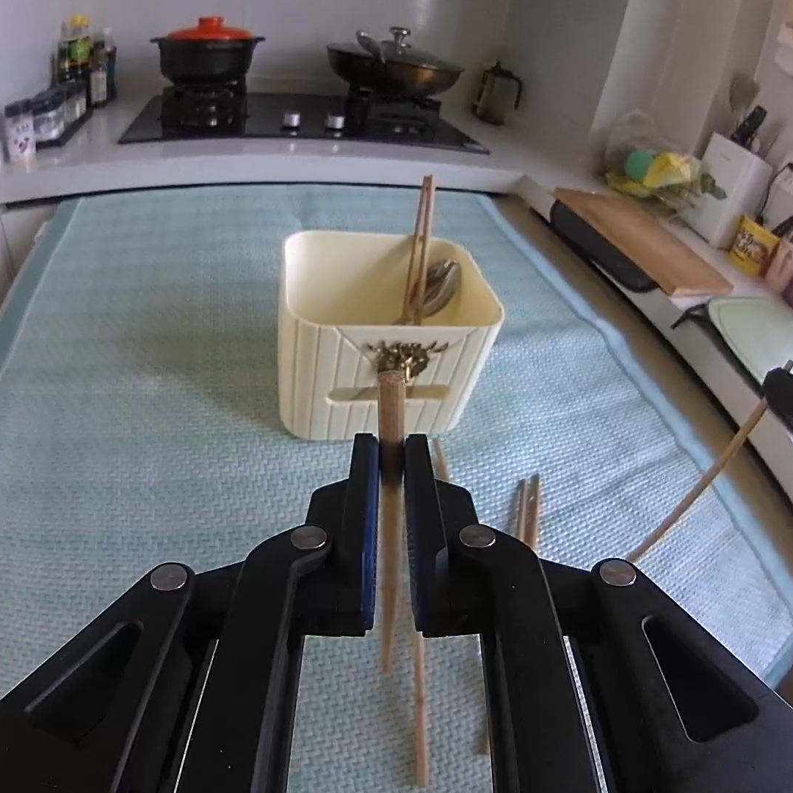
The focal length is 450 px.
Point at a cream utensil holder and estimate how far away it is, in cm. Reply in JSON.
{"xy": [343, 282], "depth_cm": 40.6}
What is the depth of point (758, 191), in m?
0.754
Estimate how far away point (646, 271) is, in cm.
59.8
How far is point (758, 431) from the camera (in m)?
0.415
